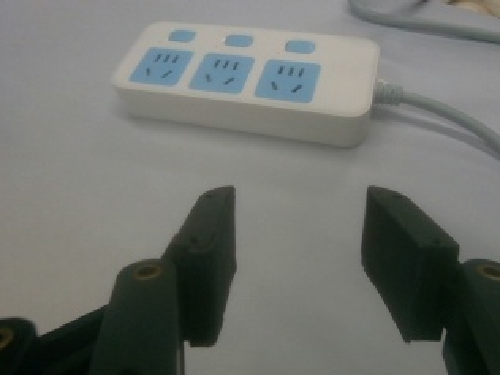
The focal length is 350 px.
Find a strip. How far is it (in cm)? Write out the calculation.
Pixel: (252, 84)
Endpoints: (121, 63), (374, 95)
Span in the image = √((374 − 121)² + (95 − 63)²) = 255 px
Actual span ≈ 16.4 cm
Depth = focal length × actual span / span in the image = 350 × 16.4 / 255 = 22.5 cm
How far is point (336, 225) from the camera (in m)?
0.19
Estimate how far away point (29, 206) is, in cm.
21.1
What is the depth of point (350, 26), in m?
0.28
